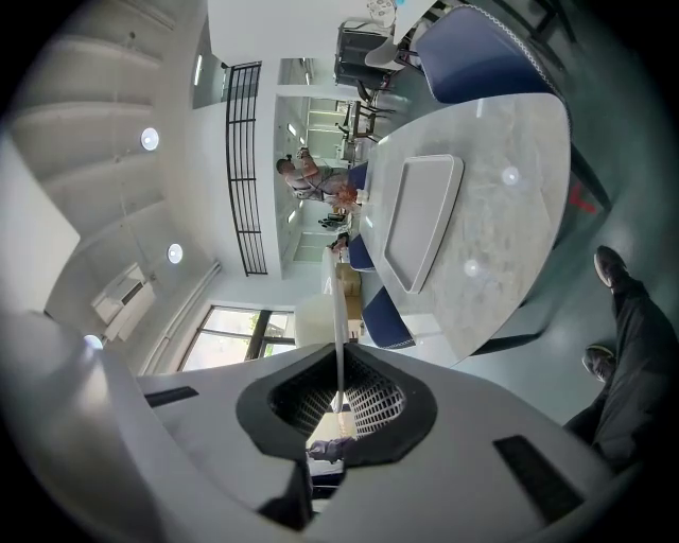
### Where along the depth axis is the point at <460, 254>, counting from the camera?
29.2 cm

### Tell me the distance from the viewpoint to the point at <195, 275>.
417.8 cm

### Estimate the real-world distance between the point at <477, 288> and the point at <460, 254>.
8.3 cm

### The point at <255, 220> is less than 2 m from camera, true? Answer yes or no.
no

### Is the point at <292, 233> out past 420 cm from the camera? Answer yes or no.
yes

